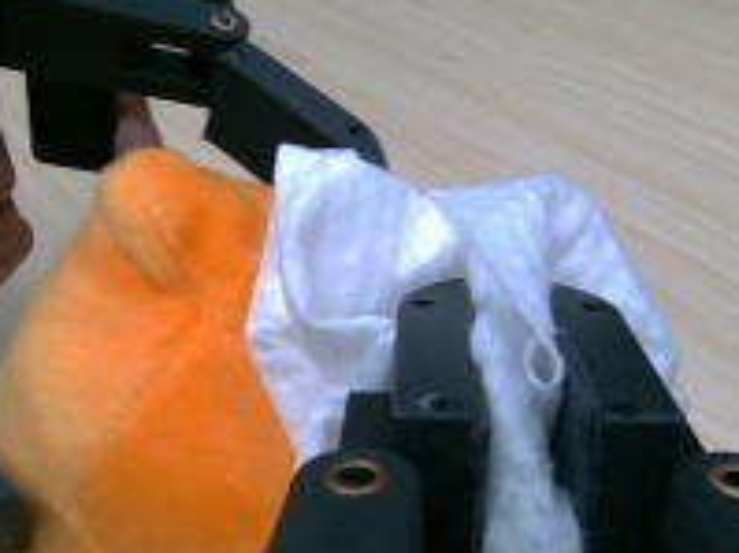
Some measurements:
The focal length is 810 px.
**Question:** What's the z-distance of the crumpled white wet wipe near [376, 243] from the camera, in inches?
**Answer:** 4.4 in.

**Question:** Relative to point [555, 514], how far back does point [116, 61] sit, in inches?
**Answer:** 3.4 in.

**Question:** Which would the camera see as farther away: point [120, 194] or point [291, 83]?
**Answer:** Point [291, 83].

